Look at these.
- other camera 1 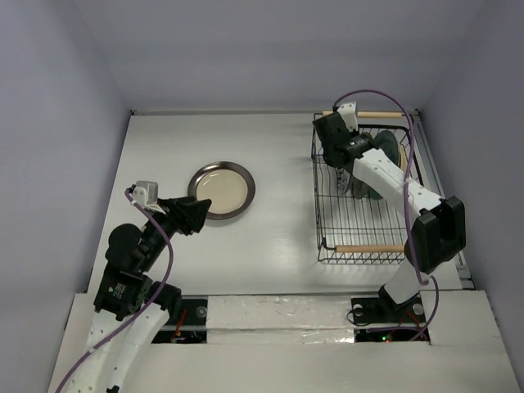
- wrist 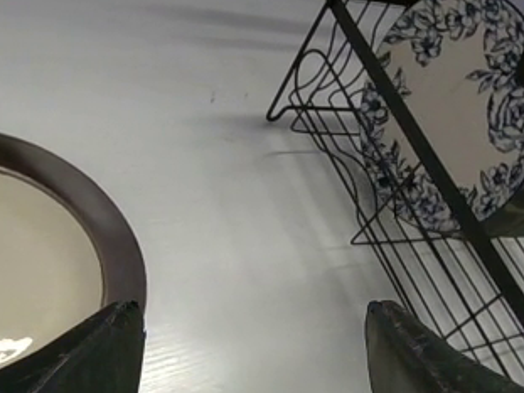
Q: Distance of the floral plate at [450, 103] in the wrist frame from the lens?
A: Approximately 53.9 centimetres.
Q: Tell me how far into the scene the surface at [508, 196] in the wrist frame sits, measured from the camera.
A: Looks like 50.6 centimetres.
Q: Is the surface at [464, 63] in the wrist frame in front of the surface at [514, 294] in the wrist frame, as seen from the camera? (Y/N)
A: N
